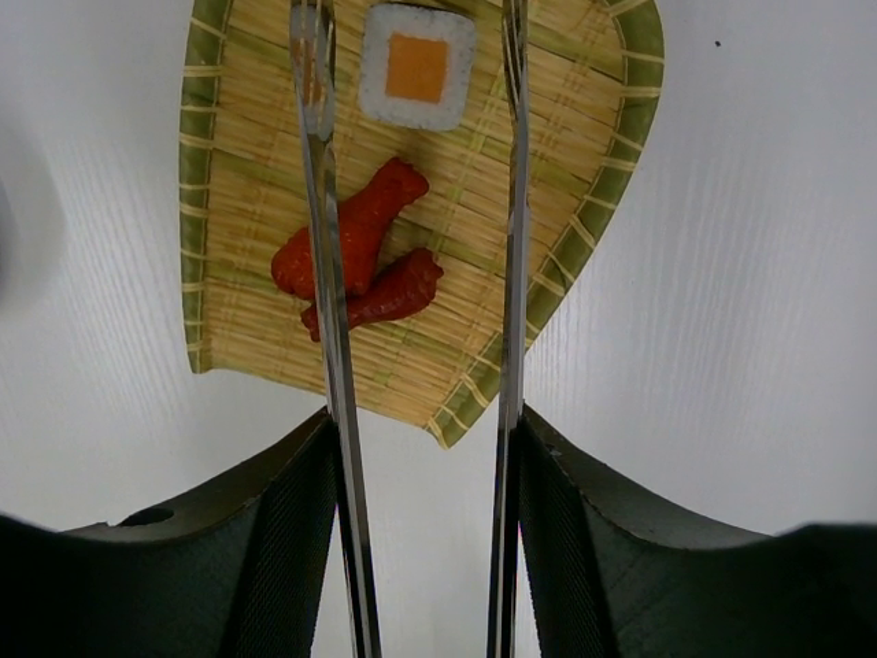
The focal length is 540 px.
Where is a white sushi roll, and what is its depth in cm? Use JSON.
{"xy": [418, 48], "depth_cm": 19.0}
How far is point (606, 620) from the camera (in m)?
0.06
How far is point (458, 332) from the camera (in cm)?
24.0
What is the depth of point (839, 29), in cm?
21.5
